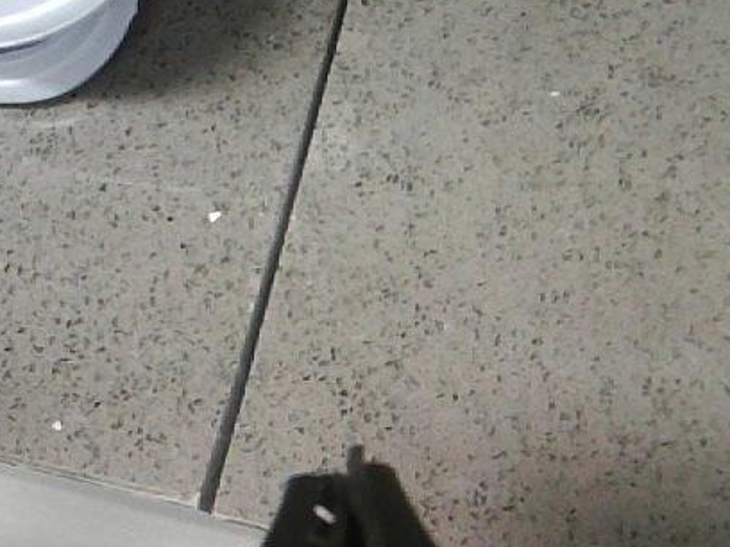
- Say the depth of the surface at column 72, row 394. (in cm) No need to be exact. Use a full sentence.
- The surface at column 72, row 394 lies at roughly 26 centimetres from the camera.
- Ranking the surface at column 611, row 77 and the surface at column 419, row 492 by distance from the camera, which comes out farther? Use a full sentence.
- Seen from the camera, of the surface at column 611, row 77 and the surface at column 419, row 492 the further one is the surface at column 611, row 77.
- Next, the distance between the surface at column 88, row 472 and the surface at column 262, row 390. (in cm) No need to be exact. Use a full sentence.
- The surface at column 88, row 472 and the surface at column 262, row 390 are 6 centimetres apart.
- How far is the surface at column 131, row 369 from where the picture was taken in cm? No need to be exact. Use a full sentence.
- The distance between the lens and the surface at column 131, row 369 is 26 centimetres.
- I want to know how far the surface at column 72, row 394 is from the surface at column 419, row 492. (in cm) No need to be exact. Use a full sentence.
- The distance of the surface at column 72, row 394 from the surface at column 419, row 492 is about 11 centimetres.
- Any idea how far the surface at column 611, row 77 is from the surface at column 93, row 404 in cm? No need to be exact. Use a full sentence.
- The actual distance between the surface at column 611, row 77 and the surface at column 93, row 404 is close to 19 centimetres.
